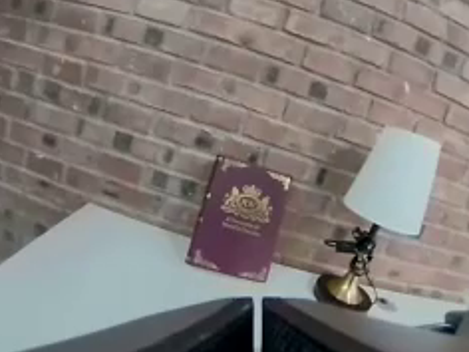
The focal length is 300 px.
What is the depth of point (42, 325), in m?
0.309
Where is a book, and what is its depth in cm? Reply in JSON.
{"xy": [241, 213], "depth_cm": 57.3}
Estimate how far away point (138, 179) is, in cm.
64.5
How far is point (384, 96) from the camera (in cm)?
62.1
